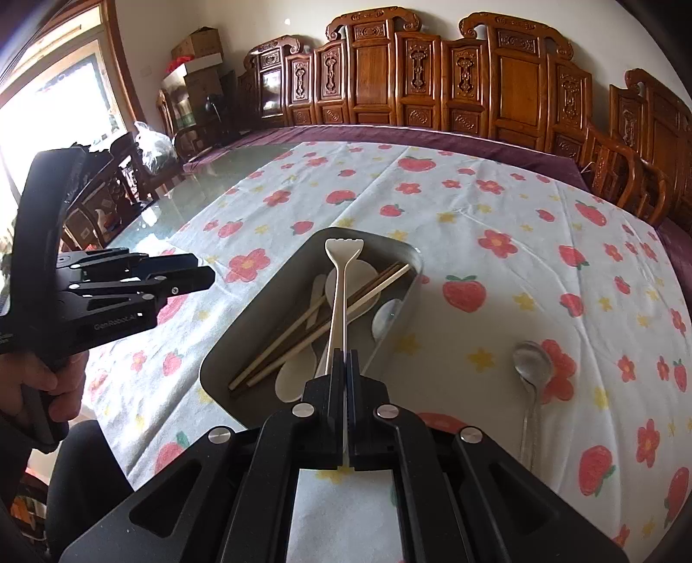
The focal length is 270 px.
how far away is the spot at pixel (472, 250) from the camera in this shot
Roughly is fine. about 30 cm
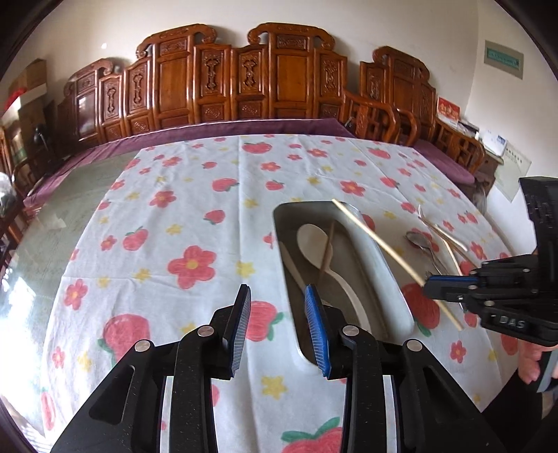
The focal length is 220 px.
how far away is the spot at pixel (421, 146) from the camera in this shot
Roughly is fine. about 104 cm
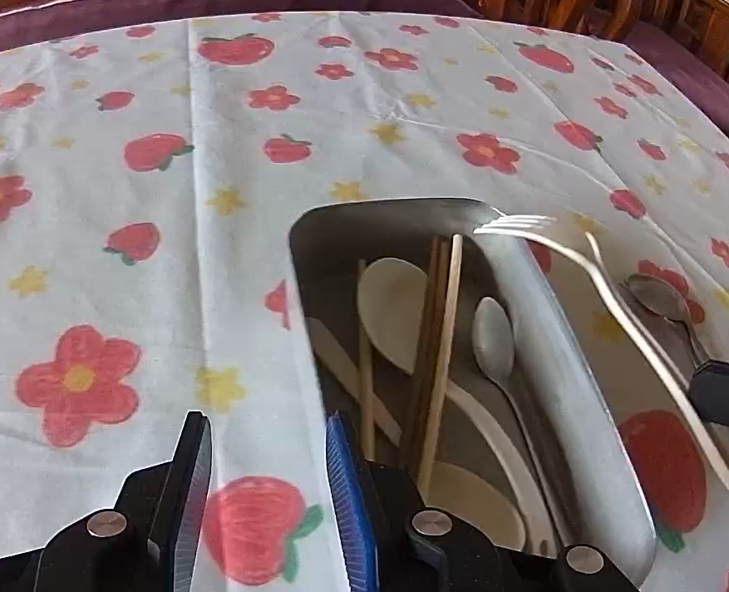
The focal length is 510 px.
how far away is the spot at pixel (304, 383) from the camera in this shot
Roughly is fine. about 25 cm
